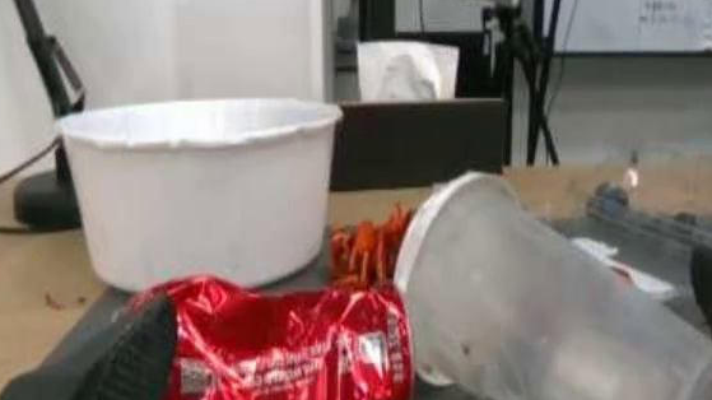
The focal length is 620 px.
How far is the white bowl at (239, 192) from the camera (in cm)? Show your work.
True size ≈ 18.0 cm
Edge pixels: (78, 198), (327, 189)
Size in pixels = √((327 − 78)² + (198 − 189)²) = 249 px
Distance = focal length × true size / size in pixels = 620 × 18.0 / 249 = 44.8 cm
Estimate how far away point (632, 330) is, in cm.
24.0
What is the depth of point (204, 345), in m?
0.277
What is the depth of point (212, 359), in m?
0.276
